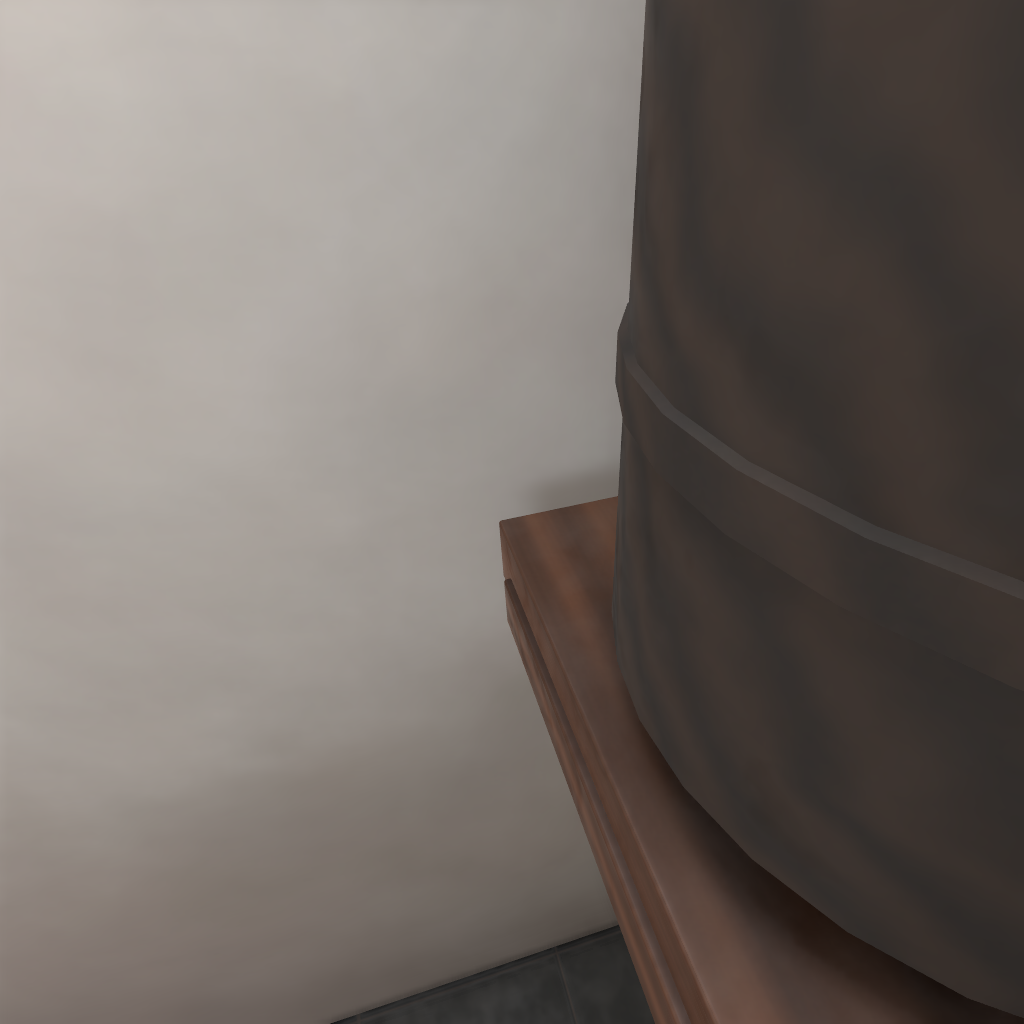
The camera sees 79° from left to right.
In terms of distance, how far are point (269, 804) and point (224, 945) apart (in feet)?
0.98

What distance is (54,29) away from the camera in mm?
281

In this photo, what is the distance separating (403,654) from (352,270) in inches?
13.36

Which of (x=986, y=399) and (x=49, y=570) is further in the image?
(x=49, y=570)

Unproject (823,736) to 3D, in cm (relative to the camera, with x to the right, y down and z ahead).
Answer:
(7.6, 5.4, 14.9)

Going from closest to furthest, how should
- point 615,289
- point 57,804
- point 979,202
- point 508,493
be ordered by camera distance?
1. point 979,202
2. point 615,289
3. point 508,493
4. point 57,804

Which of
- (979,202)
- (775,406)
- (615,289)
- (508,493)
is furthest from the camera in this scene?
(508,493)

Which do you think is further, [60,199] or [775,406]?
[60,199]

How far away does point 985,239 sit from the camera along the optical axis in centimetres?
8.6

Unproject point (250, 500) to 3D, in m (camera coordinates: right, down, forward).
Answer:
(-0.187, -0.008, 0.439)

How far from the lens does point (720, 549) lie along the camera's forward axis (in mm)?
155

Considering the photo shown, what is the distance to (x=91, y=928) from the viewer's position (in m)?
0.68

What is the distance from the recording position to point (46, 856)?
594 millimetres

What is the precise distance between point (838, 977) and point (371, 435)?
1.227 ft

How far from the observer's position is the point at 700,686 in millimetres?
184

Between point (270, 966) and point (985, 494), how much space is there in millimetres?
1048

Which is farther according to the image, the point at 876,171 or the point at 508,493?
the point at 508,493

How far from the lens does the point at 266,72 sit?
12.16 inches

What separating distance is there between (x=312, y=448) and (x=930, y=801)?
38.9 cm

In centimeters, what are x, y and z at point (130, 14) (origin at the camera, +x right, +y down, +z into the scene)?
(-17.6, -23.0, 28.4)

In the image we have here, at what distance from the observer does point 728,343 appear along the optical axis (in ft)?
0.43

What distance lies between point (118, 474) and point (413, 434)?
194mm

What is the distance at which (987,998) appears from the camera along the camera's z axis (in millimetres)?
160
